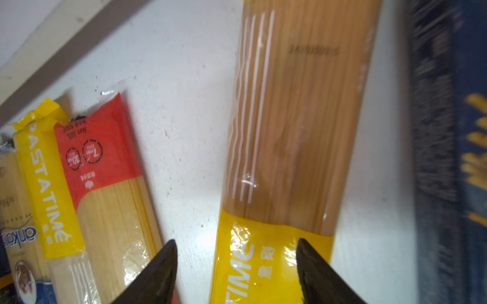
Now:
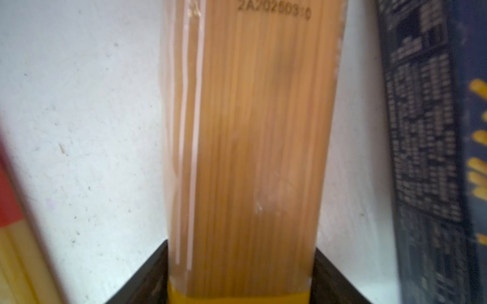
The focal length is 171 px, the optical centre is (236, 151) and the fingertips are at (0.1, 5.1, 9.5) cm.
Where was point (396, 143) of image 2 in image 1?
[416, 141]
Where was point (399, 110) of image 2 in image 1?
[418, 115]
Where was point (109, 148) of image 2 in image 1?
[194, 134]
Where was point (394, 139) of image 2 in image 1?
[415, 138]
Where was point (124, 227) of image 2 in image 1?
[200, 187]
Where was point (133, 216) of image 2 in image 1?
[205, 180]
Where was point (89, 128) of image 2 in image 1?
[183, 120]
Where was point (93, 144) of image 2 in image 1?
[184, 131]
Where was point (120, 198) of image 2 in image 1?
[199, 168]
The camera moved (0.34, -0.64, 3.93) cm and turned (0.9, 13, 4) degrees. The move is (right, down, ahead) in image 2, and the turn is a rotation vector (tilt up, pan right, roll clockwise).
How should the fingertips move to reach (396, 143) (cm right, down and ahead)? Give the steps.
In image 1: (416, 141)
Lens distortion: small
Corrected for the turn = (416, 141) rotated by (-0.9, -13, -4) degrees = (348, 136)
Shift in x = 348 - 396 = -48 px
Pixels from centre = 348 - 236 = 112 px
Depth = (focal length * move right - pixels from centre * move ahead) / shift = (171 * 0.34 - 112 * 3.93) / (-48) = (58.14 - 440.16) / (-48) = -382.02 / (-48) = 8.0 cm
Right of the camera = (x - centre x) * depth / focal length = (396 - 236) * 8.0 / 171 = 7.5 cm
Down from the camera = (y - centre y) * depth / focal length = (143 - 151) * 8.0 / 171 = -0.4 cm
Offset = (right, down, depth) - fingertips = (7.5, -0.4, 8.0) - (0.1, 5.1, 9.5) = (7.4, -5.5, -1.5) cm
Between the fingers? no
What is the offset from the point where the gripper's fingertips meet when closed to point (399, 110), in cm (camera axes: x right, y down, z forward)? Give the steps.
In image 1: (418, 115)
Lens distortion: small
Corrected for the turn = (418, 115) rotated by (-0.9, -13, -4) degrees = (348, 115)
Shift in x = 348 - 399 = -51 px
Pixels from centre = 348 - 236 = 112 px
Depth = (focal length * move right - pixels from centre * move ahead) / shift = (171 * 0.34 - 112 * 3.93) / (-51) = (58.14 - 440.16) / (-51) = -382.02 / (-51) = 7.5 cm
Right of the camera = (x - centre x) * depth / focal length = (399 - 236) * 7.5 / 171 = 7.1 cm
Down from the camera = (y - centre y) * depth / focal length = (110 - 151) * 7.5 / 171 = -1.8 cm
Offset = (right, down, depth) - fingertips = (7.1, -1.8, 7.5) - (0.1, 5.1, 9.5) = (7.0, -6.9, -2.0) cm
Between the fingers? no
